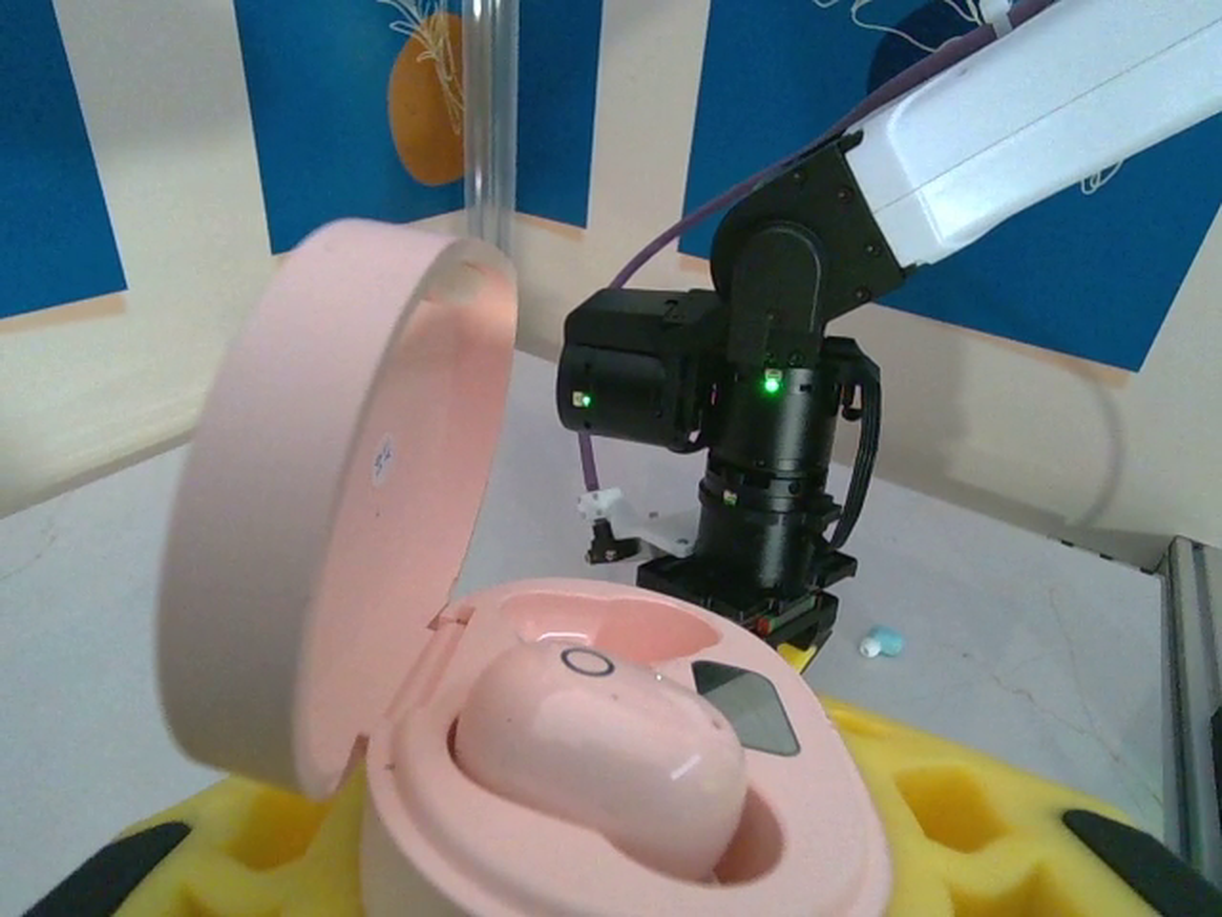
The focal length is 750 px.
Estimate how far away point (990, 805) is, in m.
0.065
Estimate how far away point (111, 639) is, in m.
0.431
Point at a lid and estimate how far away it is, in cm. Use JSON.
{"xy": [337, 469], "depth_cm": 4.9}
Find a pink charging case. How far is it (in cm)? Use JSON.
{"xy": [333, 677], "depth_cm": 5.9}
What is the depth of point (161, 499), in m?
0.547
